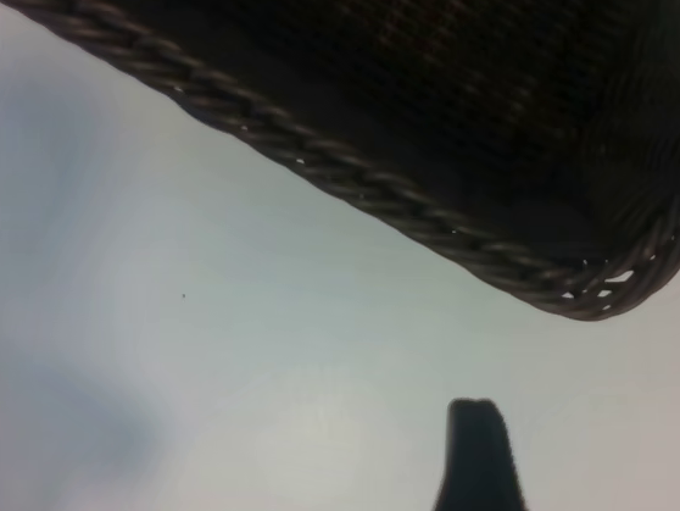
The spot at (564, 92) is at a depth of 28 centimeters.
The distance from the camera to the spot at (513, 332) is 30 centimeters.
Relative to the camera, the spot at (79, 362) sits at a depth of 34 centimeters.
In camera coordinates, the spot at (268, 349) has a depth of 32 centimeters.
The estimated depth of the spot at (425, 433) from the camera is 32 centimeters.
